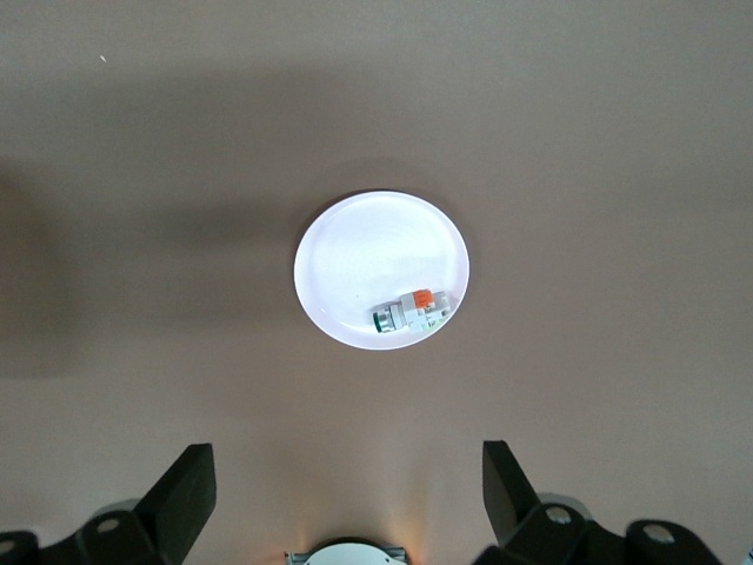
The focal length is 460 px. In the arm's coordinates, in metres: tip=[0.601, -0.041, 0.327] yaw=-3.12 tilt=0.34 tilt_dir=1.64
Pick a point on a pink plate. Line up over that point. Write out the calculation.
Pink plate: pixel (381, 254)
Going straight down, the gripper lands at: (359, 202)
Error right in the picture: about 0.023 m
Error up in the picture: about -0.060 m
Picture right, in the arm's axes = (cos(yaw), sin(yaw)) = (cos(-3.12), sin(-3.12)) = (-1.000, -0.022)
Picture up, in the arm's axes = (-sin(yaw), cos(yaw)) = (0.022, -1.000)
Move = error right * picture right + error up * picture up = 0.023 * (-1.000, -0.022) + (-0.060) * (0.022, -1.000) = (-0.024, 0.059) m
Target = tip + move = (0.601, -0.041) + (-0.024, 0.059) = (0.577, 0.018) m
Distance to move = sqrt((-0.024)^2 + 0.059^2) = 0.064 m
Already lined up (within 0.02 m)? 0.064 >= 0.02, so no
